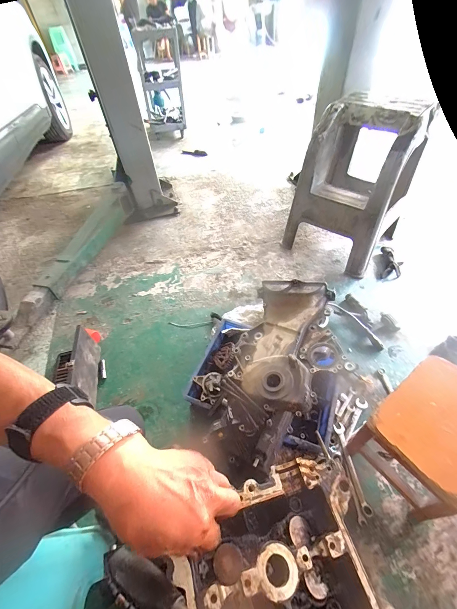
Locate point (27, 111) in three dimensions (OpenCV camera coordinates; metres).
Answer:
(-1.271, -1.222, 1.694)

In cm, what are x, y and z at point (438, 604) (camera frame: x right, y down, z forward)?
(48.5, 69.4, 62.0)

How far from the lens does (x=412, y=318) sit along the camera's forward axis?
1092 mm

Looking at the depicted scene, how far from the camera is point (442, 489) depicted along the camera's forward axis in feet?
1.789

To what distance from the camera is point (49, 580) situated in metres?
0.475

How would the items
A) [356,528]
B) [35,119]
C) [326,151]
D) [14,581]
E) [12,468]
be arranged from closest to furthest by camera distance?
1. [12,468]
2. [14,581]
3. [356,528]
4. [326,151]
5. [35,119]

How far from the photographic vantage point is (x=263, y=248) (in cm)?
140.9

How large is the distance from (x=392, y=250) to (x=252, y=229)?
0.708 m

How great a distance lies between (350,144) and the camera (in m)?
1.289

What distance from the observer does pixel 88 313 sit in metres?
1.176

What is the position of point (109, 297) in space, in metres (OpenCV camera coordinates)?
(-0.545, -0.032, 1.227)

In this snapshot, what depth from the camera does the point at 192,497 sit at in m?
0.234

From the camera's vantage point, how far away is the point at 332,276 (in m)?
1.251

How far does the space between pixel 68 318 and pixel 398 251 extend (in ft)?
5.004

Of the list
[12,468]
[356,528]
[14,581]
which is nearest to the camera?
[12,468]

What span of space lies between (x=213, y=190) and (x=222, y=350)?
4.421 ft

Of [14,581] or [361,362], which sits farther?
[361,362]

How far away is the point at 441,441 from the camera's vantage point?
612 mm

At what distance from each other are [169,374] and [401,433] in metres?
0.709

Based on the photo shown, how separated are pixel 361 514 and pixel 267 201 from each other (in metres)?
1.569

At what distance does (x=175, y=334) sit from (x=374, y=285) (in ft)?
2.910

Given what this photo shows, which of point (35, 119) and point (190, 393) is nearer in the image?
point (190, 393)

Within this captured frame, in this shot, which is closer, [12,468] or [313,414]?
[12,468]
